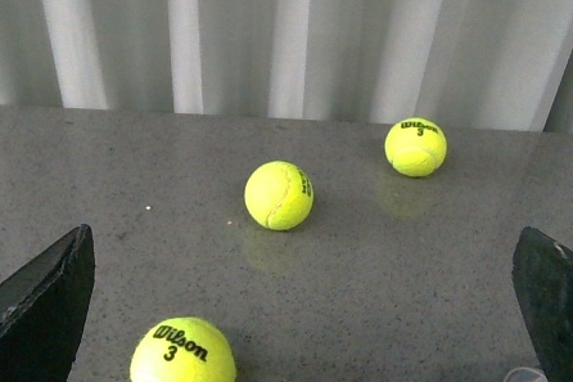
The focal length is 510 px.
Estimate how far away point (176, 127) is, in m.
0.679
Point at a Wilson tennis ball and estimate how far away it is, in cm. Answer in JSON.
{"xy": [416, 142], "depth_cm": 57.5}
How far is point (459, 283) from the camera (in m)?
0.464
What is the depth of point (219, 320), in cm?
41.4
